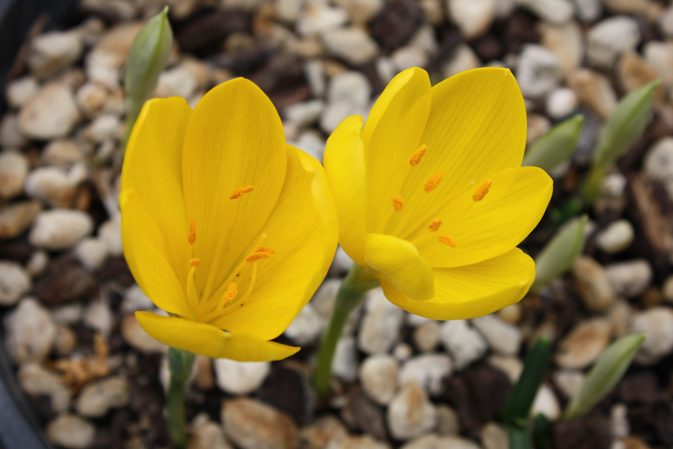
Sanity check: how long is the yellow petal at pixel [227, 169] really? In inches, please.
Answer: 1.3
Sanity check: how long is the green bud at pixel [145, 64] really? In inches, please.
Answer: 1.1
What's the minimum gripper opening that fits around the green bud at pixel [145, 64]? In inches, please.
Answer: 0.3
